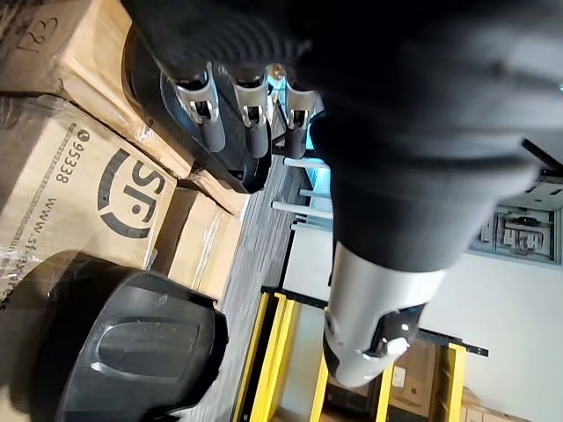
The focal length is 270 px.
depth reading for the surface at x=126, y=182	275 millimeters
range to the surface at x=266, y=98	153 millimeters
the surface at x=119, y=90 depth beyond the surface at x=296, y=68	183 millimeters
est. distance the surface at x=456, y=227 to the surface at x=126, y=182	301 millimeters
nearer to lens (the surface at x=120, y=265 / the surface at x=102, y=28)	The surface at x=102, y=28
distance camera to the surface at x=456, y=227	64 millimeters
